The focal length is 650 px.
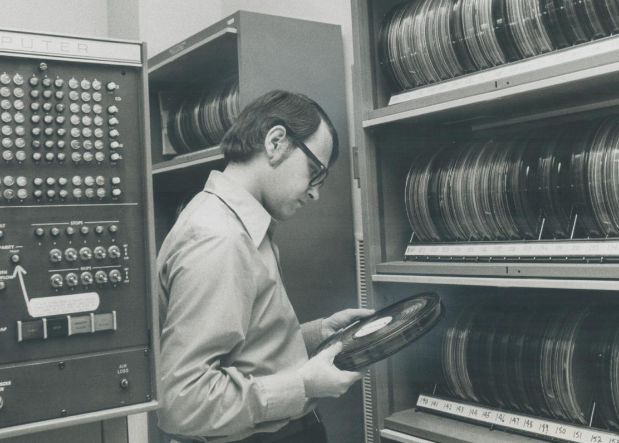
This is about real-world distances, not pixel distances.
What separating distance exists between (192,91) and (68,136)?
192 centimetres

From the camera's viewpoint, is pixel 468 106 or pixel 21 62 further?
pixel 468 106

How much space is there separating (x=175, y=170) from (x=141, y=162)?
1516 mm

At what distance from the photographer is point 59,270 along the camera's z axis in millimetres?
919

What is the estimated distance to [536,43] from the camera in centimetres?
150

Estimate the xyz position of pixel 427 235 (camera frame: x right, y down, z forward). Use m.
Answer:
(0.32, 0.04, 1.80)

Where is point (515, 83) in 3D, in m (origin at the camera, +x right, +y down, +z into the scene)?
(0.44, -0.30, 1.42)

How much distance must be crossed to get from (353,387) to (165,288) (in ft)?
3.27

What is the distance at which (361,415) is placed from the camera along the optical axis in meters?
2.19

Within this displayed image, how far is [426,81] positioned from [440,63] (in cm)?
7

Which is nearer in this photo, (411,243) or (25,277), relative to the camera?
(25,277)

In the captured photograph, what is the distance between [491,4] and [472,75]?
17 cm

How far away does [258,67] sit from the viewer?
206 cm

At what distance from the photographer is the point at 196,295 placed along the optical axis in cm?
127

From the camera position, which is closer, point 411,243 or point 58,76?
point 58,76

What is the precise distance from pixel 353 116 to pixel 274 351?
1.10m

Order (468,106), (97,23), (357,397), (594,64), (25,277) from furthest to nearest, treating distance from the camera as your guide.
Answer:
(97,23), (357,397), (468,106), (594,64), (25,277)

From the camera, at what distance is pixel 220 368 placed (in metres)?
1.30

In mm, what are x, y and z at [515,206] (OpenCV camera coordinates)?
(490, -36, 1574)

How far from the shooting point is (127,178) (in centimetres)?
99

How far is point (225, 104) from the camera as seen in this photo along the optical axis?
2.40 meters

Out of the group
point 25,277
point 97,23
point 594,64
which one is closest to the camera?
point 25,277

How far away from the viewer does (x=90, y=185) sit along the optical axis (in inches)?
37.4
